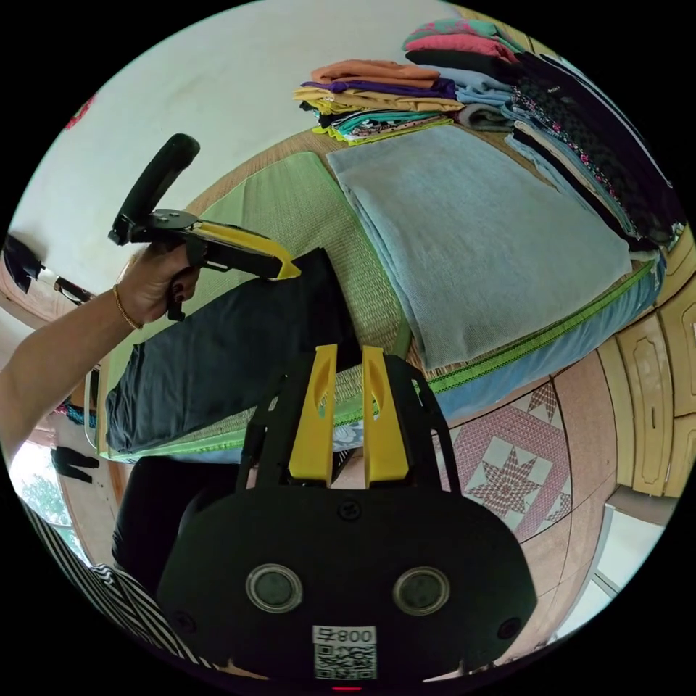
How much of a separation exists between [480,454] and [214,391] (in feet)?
3.689

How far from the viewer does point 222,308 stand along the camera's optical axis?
0.388m

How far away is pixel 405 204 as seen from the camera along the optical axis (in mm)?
263

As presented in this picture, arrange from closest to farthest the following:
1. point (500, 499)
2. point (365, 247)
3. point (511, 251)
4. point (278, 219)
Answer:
1. point (511, 251)
2. point (365, 247)
3. point (278, 219)
4. point (500, 499)

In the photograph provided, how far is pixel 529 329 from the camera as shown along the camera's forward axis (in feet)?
0.630

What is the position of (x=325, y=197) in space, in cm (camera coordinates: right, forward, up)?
(-6.4, 40.7, 38.0)

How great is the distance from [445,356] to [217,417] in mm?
387

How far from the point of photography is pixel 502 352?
21.4 cm

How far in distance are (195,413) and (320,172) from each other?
705 millimetres

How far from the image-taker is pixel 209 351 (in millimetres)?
368

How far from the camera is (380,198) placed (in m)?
0.275

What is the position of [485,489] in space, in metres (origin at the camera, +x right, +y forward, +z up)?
(0.692, 0.784, -0.696)

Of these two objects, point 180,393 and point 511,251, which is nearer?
point 511,251

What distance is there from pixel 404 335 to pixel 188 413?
17.98 inches

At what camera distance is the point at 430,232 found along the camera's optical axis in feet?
0.781

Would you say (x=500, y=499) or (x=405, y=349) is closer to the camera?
(x=405, y=349)

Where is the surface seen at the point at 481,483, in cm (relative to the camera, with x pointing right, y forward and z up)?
(66.8, 79.8, -66.0)

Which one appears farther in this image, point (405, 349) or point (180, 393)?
point (180, 393)

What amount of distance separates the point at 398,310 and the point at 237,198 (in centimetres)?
79.9

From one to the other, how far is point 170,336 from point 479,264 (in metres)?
0.719

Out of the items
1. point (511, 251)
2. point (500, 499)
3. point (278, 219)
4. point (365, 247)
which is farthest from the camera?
point (500, 499)

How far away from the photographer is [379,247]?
0.950 ft

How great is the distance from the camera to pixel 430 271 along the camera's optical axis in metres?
0.221
